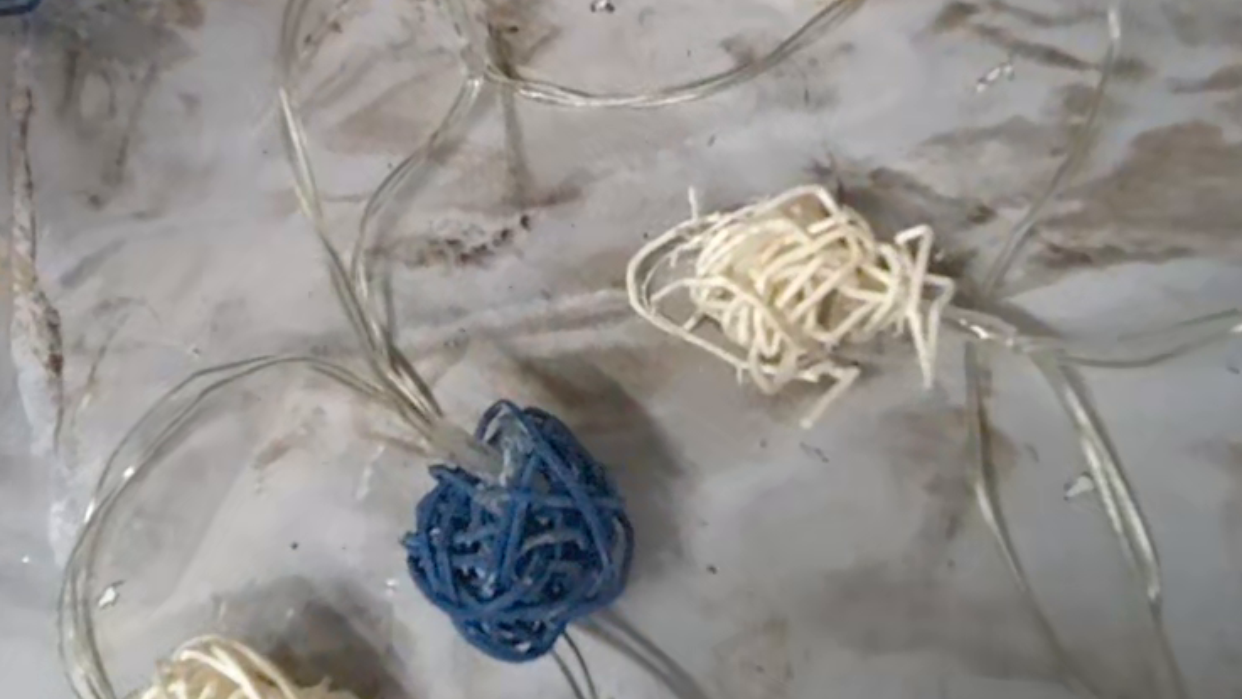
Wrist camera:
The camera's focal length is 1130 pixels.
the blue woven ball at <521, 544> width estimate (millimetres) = 30
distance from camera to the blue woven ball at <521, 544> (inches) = 6.2
